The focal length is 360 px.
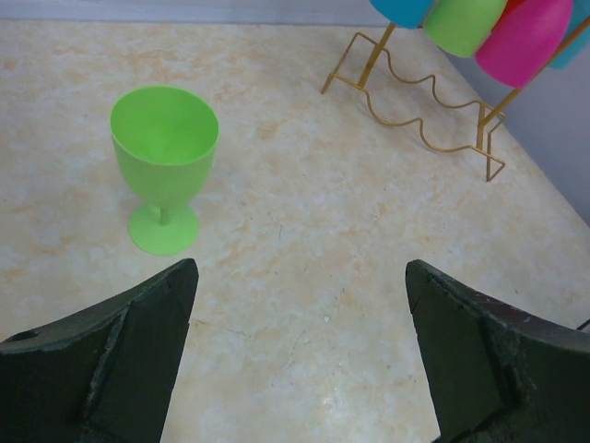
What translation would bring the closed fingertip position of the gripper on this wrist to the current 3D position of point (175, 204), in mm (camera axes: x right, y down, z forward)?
(-111, -35, 171)

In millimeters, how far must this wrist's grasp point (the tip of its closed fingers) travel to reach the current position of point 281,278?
282

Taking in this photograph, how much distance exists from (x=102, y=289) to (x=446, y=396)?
1.143 ft

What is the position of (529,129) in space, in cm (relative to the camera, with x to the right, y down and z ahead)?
(48.4, -19.4, 75.1)

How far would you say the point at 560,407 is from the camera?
0.201 feet

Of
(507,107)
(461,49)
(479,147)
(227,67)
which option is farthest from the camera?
(507,107)

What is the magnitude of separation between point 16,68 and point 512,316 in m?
0.595

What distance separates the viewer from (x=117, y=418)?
0.086m

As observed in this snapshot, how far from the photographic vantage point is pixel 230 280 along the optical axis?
1.330ft

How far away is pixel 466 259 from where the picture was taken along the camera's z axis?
21.11 inches

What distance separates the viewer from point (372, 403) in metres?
0.387

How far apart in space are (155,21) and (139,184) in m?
0.436

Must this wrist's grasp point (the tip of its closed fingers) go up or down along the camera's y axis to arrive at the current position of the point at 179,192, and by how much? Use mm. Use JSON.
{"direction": "up", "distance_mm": 44}

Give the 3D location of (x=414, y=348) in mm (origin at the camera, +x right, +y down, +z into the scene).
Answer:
(139, 153, 435)

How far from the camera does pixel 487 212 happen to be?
0.605 meters

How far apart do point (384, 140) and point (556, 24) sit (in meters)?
0.266

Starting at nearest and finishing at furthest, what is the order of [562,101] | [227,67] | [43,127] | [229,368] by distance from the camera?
[229,368], [43,127], [227,67], [562,101]

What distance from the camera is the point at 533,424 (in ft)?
0.227

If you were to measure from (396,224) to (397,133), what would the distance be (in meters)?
0.197

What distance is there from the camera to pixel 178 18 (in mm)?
607

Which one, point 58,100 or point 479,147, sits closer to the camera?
point 58,100

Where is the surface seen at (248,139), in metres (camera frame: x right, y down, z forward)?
(-0.074, -0.118, 0.517)

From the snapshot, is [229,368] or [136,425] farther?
[229,368]

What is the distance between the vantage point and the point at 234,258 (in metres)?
0.420

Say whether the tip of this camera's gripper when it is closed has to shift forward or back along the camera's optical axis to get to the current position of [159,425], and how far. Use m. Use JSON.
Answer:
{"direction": "back", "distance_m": 0.037}

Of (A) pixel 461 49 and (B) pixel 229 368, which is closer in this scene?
(B) pixel 229 368
